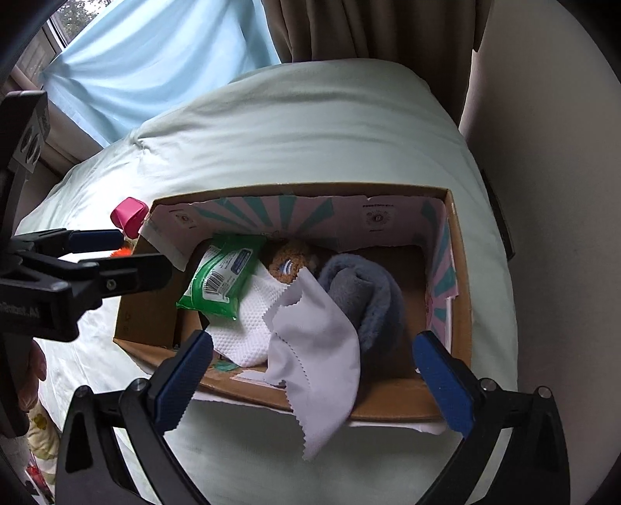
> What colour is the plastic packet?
green
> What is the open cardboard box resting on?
a pale sheet, like on a bed
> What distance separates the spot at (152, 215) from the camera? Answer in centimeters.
22.1 cm.
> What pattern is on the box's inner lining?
teal and pink rays
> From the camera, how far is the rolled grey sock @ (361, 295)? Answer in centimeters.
Close to 15.8 cm.
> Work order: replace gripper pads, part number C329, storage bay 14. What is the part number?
C329
